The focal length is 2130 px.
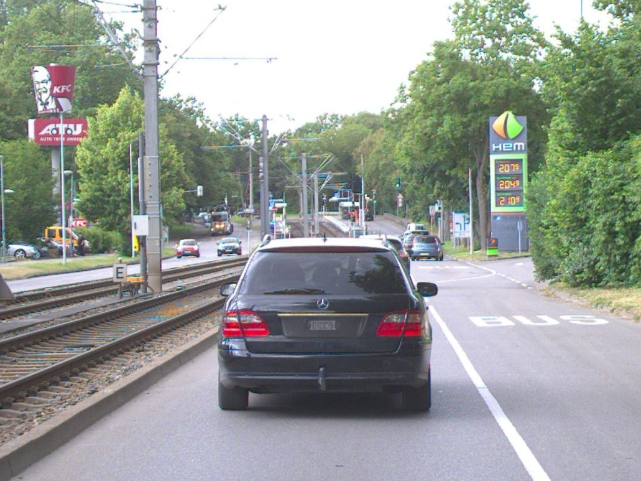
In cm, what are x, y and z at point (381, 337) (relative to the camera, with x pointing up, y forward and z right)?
(-75, 1649, 47)

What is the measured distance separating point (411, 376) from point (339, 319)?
716mm

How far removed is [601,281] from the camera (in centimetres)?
5051

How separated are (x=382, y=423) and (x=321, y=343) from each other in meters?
0.89

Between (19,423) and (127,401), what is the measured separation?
160 centimetres

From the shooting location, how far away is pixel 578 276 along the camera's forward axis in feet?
176

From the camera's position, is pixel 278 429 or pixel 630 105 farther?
pixel 630 105

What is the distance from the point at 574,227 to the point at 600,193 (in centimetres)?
302

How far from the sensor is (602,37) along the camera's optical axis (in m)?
51.3

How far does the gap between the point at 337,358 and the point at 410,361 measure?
564 millimetres

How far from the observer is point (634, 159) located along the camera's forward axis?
48694mm

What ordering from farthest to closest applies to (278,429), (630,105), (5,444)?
(630,105) → (278,429) → (5,444)

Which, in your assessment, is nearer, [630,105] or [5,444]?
[5,444]

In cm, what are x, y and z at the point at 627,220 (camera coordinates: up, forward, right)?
(45, 4748, 686)

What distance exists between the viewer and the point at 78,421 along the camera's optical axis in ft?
50.6

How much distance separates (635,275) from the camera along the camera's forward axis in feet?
159

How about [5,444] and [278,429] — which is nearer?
[5,444]

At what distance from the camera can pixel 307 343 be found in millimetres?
16517

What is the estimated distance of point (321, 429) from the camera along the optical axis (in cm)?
1636

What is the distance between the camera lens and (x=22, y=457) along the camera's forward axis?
13123 millimetres

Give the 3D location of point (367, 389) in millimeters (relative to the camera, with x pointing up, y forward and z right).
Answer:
(-1157, 16660, 367)

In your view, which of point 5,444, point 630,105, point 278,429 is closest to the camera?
point 5,444

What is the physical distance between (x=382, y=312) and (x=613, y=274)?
3363 cm
